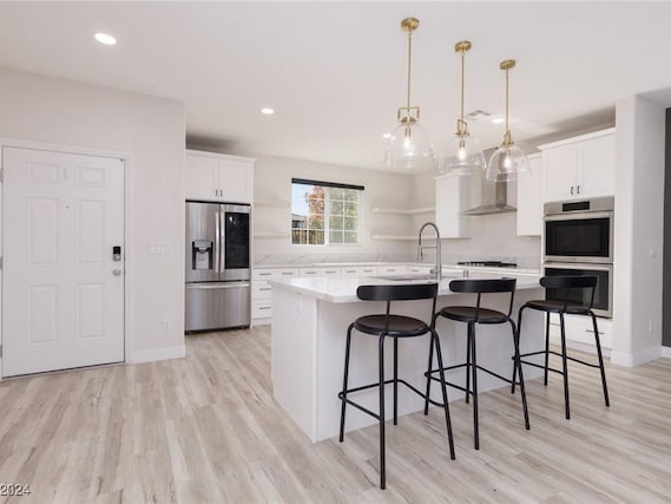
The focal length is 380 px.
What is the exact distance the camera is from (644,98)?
3583 millimetres

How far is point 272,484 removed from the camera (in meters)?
1.82

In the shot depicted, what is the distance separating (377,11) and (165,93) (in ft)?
7.45

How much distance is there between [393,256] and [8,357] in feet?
18.6

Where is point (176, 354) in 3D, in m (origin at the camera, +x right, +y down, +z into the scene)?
(-1.58, 1.02, 3.82)

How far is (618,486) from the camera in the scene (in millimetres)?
1789

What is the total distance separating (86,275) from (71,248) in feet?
0.88

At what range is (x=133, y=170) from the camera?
3.63 m

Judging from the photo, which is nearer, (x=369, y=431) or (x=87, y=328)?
(x=369, y=431)

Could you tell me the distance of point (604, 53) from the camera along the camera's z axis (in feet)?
9.20

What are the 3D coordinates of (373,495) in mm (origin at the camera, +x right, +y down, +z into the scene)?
(173, 1107, 1740)

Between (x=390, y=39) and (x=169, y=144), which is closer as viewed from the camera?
(x=390, y=39)

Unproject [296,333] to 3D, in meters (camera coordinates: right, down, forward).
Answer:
(-0.24, 0.51, 2.41)

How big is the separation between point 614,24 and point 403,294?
90.3 inches

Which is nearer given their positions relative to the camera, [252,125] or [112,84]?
[112,84]

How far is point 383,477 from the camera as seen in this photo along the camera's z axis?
179cm

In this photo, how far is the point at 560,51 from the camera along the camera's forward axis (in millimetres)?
2773

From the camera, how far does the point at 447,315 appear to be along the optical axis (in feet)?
7.94

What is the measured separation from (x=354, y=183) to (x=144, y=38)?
14.8ft

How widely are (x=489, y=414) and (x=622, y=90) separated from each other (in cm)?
312

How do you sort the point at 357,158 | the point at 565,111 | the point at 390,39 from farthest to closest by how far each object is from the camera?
the point at 357,158
the point at 565,111
the point at 390,39

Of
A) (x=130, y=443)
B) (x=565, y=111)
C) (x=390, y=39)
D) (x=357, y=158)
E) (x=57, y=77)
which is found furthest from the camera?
(x=357, y=158)

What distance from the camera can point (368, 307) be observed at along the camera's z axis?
2.44 m
